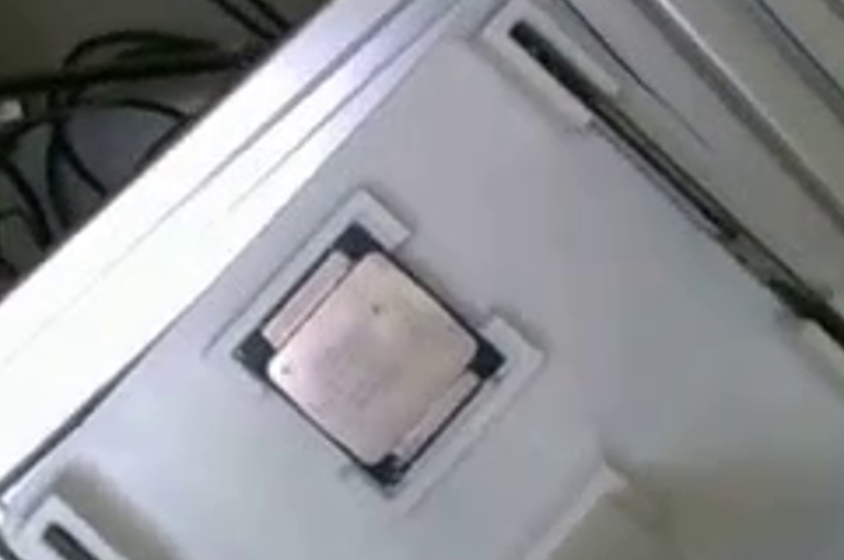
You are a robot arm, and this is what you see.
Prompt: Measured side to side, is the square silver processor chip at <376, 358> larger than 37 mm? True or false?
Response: true

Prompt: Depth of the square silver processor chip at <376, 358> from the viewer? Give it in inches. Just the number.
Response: 13

